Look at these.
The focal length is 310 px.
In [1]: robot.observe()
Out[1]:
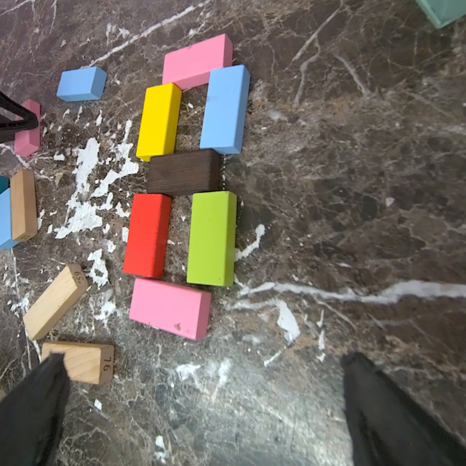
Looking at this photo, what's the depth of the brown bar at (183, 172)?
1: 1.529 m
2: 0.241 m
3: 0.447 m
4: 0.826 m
2
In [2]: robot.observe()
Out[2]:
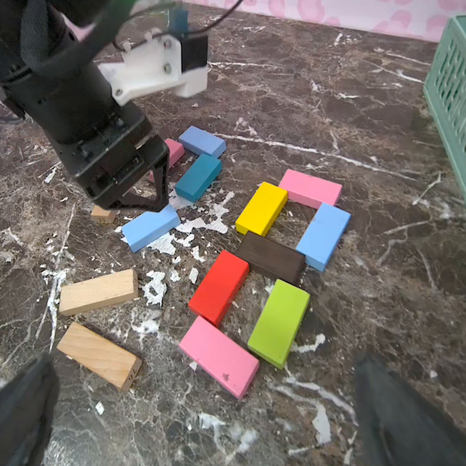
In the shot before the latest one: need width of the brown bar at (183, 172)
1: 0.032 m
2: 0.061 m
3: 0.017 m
1
